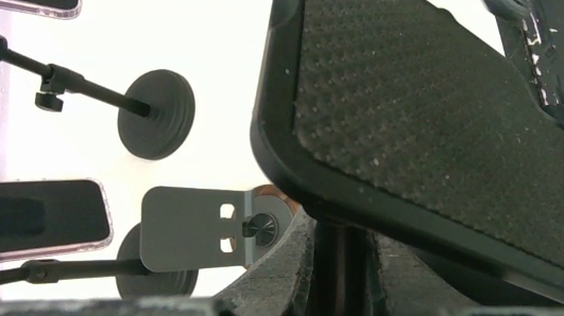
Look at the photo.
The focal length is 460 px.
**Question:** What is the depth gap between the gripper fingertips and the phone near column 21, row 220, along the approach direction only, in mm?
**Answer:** 108 mm

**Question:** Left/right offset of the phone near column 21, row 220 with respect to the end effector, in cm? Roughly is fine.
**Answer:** 25 cm left

